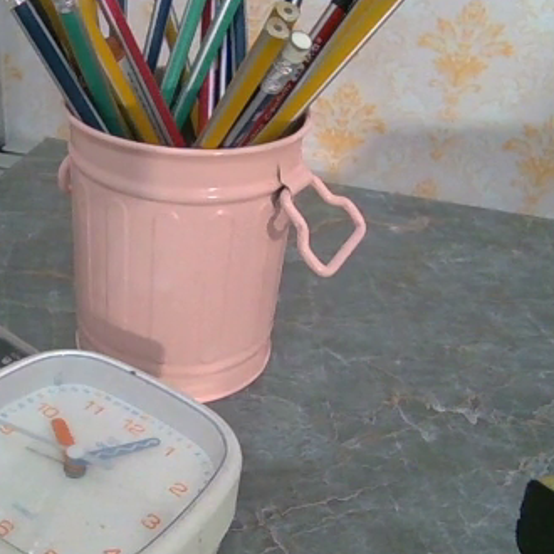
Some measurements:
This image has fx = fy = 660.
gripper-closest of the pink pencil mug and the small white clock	small white clock
